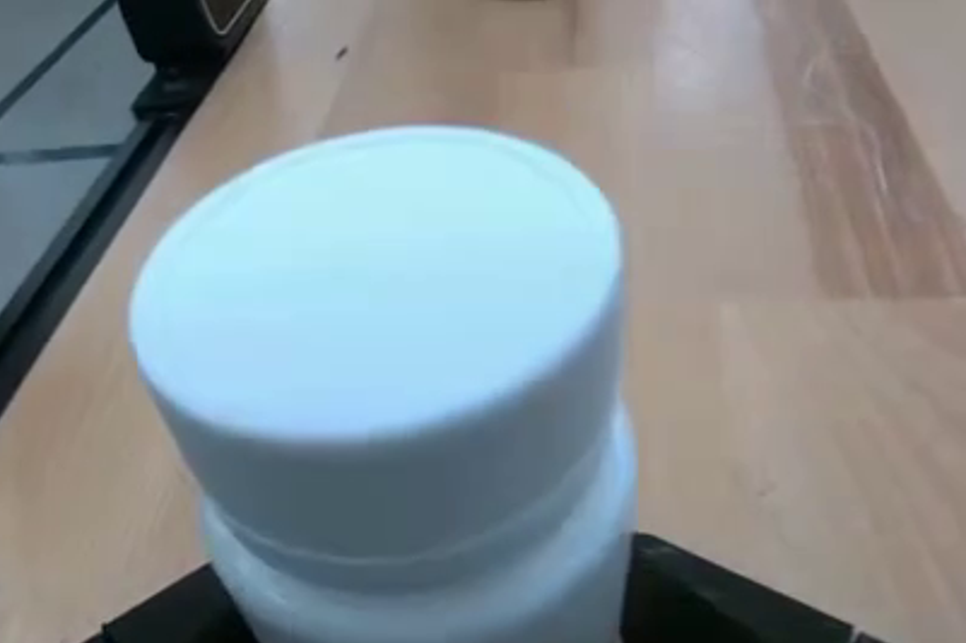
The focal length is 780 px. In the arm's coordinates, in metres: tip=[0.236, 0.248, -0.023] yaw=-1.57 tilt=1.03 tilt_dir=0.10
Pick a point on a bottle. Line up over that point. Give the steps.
Bottle: pixel (405, 465)
Going straight down, the gripper lands at: (445, 565)
Error right in the picture ≈ 0.002 m
Error up in the picture ≈ -0.026 m (measured parallel to the ground, though from here the point appears above the landing spot)
Picture right, in the arm's axes = (cos(yaw), sin(yaw)) = (cos(-1.57), sin(-1.57)) = (0.001, -1.000)
Picture up, in the arm's axes = (-sin(yaw), cos(yaw)) = (1.000, 0.001)
Move = error right · picture right + error up · picture up = 0.002 · (0.001, -1.000) + (-0.026) · (1.000, 0.001) = (-0.026, -0.002) m
Goal = tip + move = (0.236, 0.248) + (-0.026, -0.002) = (0.210, 0.246) m
Length of the move = √((-0.026)² + (-0.002)²) = 0.026 m
Lined up to begin with (within 0.02 m)? 0.026 ≥ 0.02, so no
